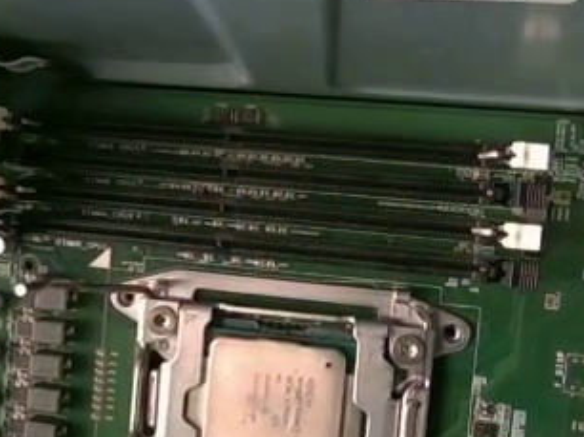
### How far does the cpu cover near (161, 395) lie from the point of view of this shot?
8.5 inches

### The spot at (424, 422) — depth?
8.4 inches

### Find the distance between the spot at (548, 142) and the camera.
8.5 inches

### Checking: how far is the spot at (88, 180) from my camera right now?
8.7 inches

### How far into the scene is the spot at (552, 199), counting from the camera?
8.5 inches

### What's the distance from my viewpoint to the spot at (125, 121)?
8.7 inches

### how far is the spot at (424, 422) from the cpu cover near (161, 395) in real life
2.9 inches

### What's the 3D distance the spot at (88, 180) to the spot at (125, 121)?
0.8 inches

